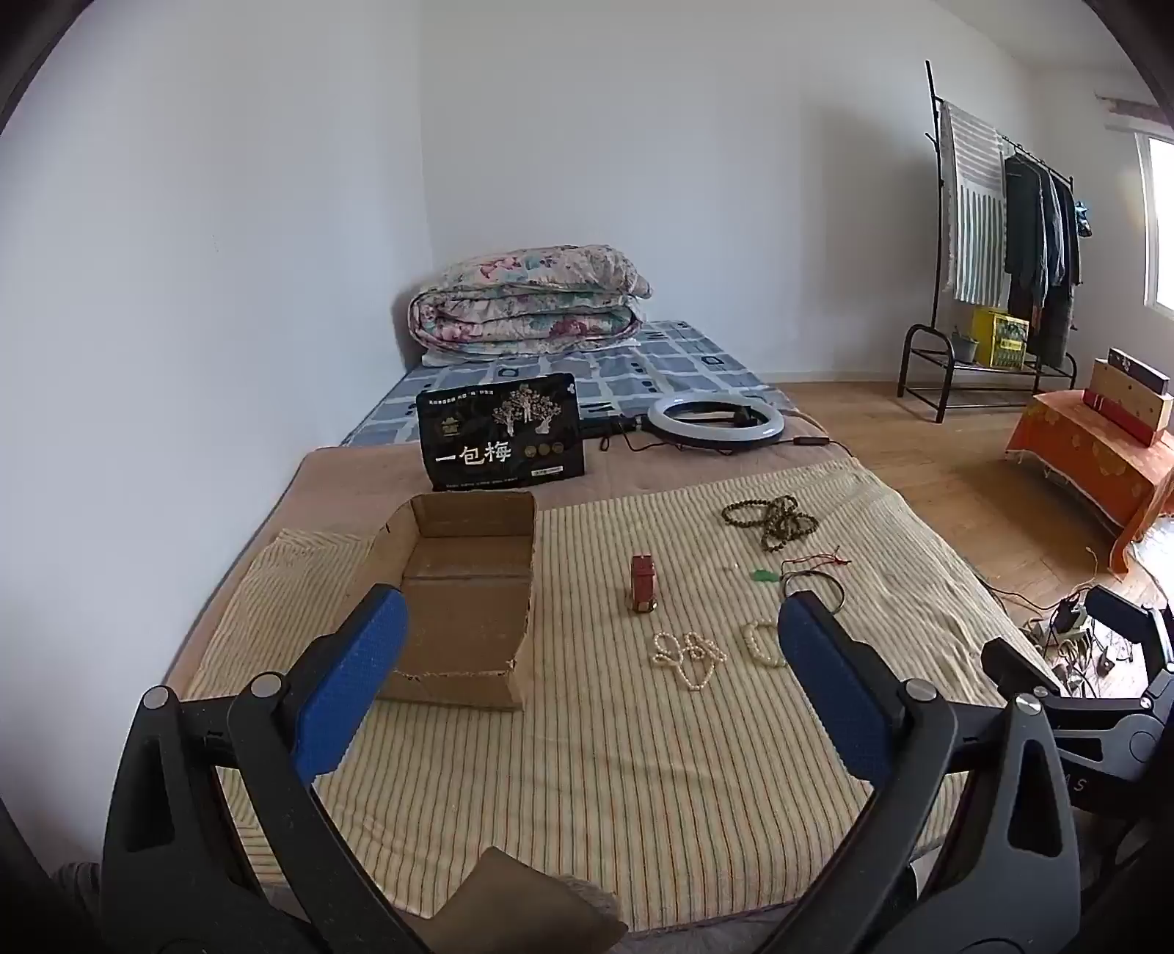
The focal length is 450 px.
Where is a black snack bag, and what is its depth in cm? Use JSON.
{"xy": [511, 432], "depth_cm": 64.8}
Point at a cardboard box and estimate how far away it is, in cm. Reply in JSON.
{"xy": [458, 555], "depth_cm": 51.3}
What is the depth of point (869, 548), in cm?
47.7
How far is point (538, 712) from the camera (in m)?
0.334
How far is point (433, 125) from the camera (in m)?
1.349
